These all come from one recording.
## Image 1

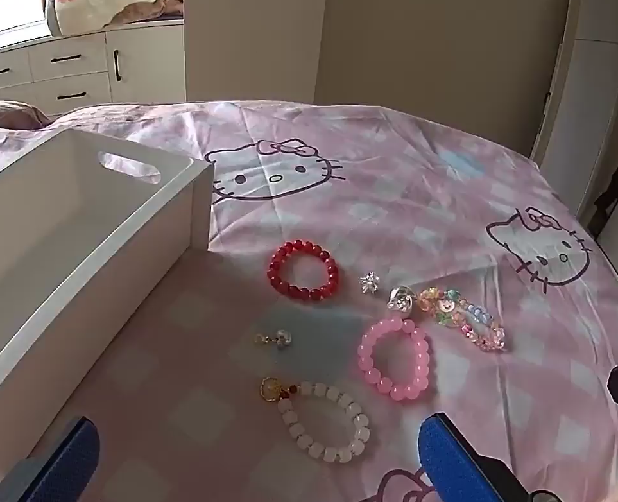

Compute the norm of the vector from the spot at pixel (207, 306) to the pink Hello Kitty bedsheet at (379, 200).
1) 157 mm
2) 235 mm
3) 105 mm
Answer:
2)
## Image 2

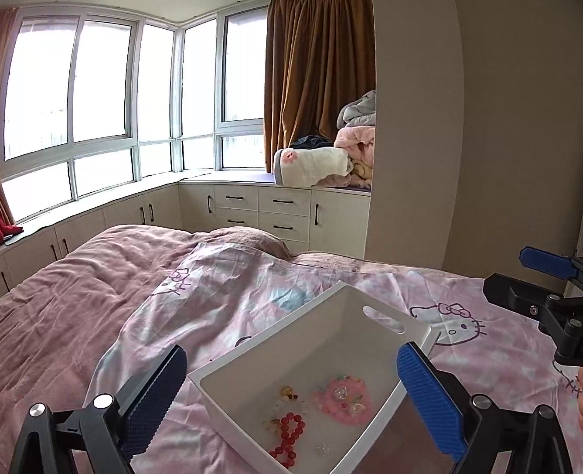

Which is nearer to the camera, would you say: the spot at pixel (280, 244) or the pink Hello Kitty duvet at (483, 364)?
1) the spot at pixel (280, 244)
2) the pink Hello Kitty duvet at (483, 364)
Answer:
2)
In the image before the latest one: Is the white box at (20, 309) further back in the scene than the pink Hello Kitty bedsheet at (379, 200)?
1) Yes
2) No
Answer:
2)
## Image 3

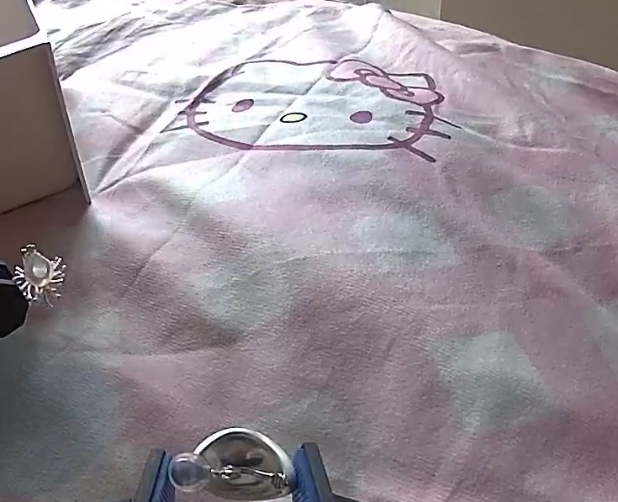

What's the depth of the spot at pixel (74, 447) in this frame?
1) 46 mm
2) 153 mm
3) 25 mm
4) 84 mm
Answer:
2)
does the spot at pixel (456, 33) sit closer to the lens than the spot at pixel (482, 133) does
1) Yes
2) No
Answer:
2)
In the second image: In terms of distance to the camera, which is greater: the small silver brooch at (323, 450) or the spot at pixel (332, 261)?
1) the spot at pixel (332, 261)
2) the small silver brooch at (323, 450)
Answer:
1)
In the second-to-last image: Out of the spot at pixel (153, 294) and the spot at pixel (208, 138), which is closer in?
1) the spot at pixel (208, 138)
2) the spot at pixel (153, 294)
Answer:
2)
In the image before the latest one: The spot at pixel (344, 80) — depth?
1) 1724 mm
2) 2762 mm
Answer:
1)
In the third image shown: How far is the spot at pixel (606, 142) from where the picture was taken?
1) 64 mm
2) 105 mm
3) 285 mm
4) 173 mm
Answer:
3)
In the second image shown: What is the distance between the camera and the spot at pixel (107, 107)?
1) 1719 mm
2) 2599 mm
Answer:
1)
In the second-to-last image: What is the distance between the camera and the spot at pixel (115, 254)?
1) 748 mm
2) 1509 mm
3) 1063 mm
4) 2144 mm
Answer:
1)
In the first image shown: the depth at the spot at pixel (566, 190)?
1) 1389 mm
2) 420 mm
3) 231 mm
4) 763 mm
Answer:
1)
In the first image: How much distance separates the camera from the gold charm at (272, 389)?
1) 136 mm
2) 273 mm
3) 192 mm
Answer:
2)
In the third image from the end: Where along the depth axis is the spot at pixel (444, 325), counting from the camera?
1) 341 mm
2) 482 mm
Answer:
1)
